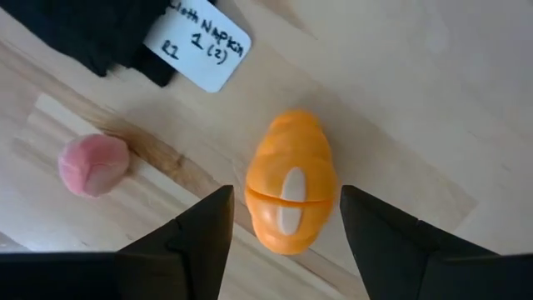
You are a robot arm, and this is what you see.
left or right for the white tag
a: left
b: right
a
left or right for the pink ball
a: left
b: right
a
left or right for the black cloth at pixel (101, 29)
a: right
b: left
b
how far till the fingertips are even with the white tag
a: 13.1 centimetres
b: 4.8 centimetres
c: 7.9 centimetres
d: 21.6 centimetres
b
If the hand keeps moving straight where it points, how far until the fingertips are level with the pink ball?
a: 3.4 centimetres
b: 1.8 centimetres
b
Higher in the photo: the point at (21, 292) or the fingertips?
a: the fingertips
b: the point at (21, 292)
a
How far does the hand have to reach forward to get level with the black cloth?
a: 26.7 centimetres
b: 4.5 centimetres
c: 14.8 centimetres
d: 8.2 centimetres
b
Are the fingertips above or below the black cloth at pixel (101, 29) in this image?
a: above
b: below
b
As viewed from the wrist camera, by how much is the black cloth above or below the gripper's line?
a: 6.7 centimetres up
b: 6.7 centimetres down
a
